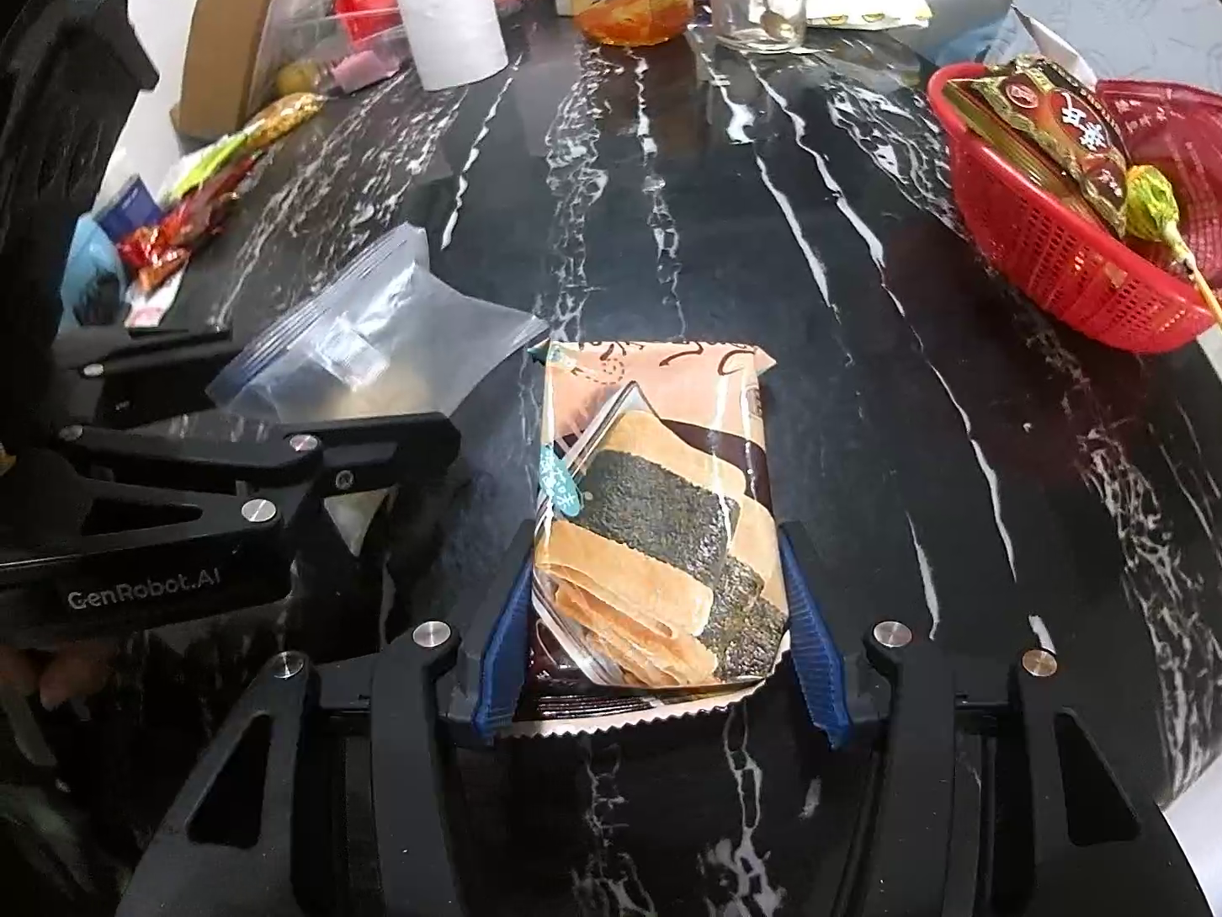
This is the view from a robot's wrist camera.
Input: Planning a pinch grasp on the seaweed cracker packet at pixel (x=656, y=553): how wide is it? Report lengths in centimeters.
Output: Probably around 4.9 cm.
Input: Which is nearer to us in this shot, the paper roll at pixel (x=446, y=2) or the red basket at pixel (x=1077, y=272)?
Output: The red basket sits closer.
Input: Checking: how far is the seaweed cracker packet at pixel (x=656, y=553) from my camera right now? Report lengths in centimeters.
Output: Its depth is about 9.9 cm.
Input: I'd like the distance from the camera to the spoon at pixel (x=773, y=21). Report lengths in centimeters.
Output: I'd say 29.8 cm.
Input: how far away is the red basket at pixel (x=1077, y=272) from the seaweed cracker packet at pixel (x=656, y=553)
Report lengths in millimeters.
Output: Close to 154 mm.
